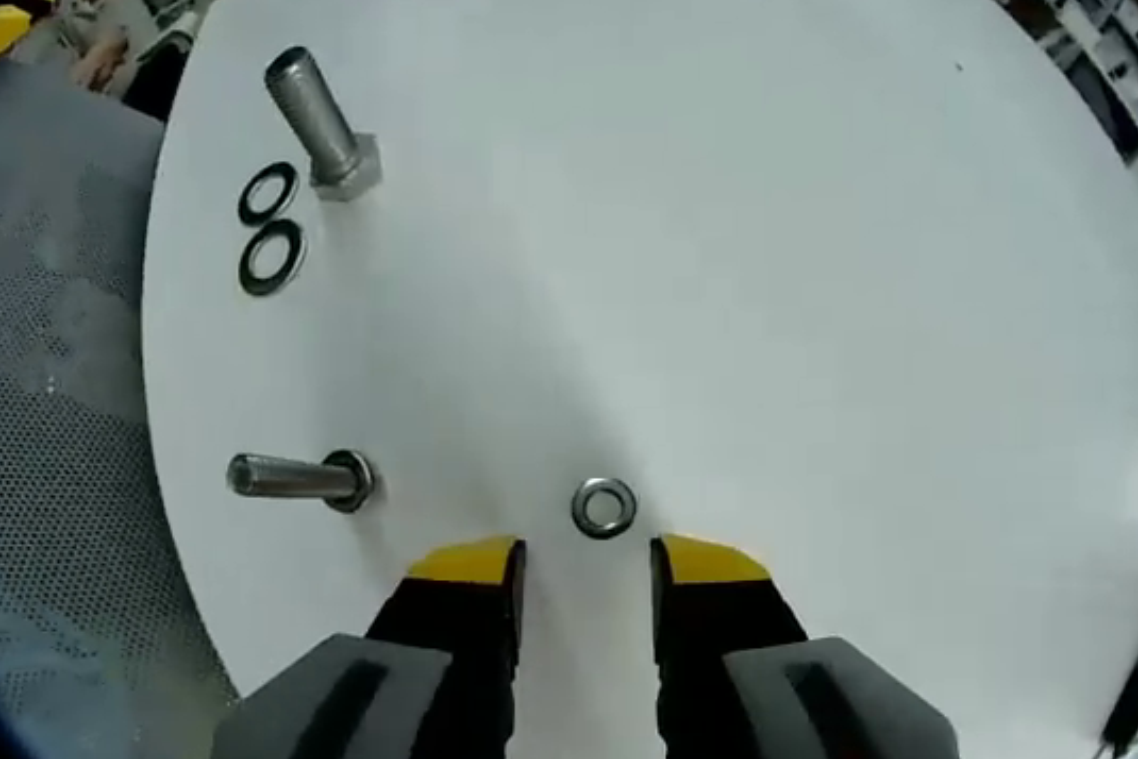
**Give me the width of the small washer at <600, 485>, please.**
2.1 centimetres

